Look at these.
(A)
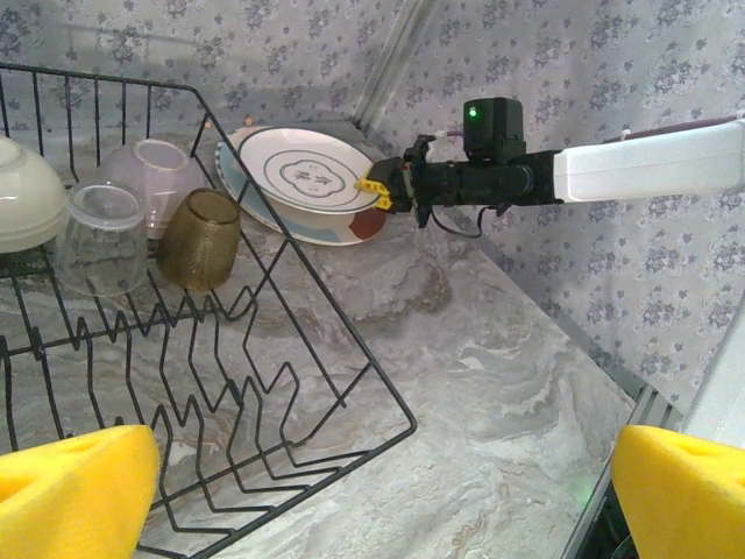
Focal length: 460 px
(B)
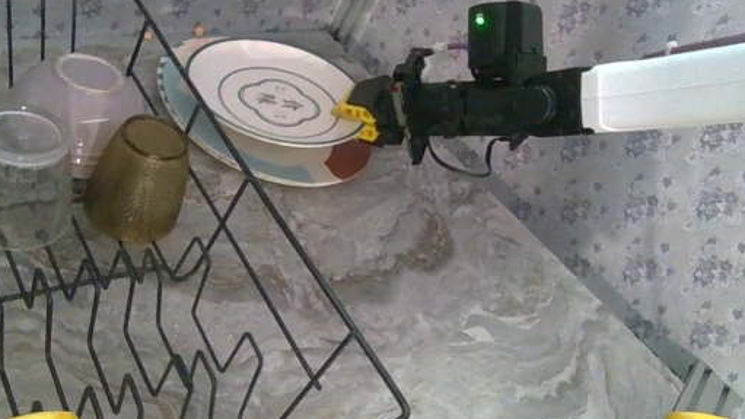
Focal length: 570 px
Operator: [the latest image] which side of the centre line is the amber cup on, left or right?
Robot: left
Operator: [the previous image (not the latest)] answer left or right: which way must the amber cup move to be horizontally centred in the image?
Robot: right
